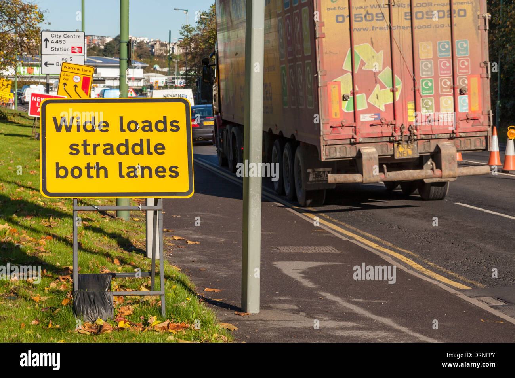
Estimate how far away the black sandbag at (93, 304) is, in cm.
584.8
